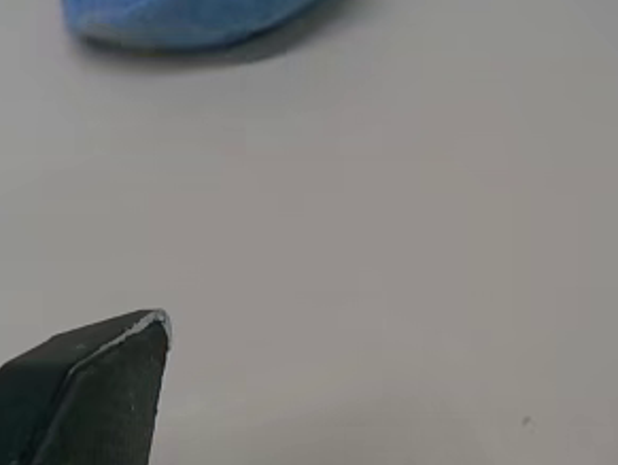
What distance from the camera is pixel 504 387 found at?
0.129m

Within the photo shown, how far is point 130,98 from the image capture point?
0.209 meters

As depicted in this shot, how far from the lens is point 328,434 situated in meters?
0.126

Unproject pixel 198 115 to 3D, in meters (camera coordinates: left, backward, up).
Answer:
(0.025, -0.199, 0.027)

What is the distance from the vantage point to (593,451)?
0.385 feet

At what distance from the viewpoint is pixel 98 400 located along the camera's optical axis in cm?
7.9

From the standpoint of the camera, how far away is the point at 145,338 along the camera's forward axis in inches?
3.74

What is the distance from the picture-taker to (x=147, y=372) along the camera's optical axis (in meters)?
0.096

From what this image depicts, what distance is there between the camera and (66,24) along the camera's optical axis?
241 mm

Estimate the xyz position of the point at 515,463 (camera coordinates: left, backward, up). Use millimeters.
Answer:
(-30, -119, -33)

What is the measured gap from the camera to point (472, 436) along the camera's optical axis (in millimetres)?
123
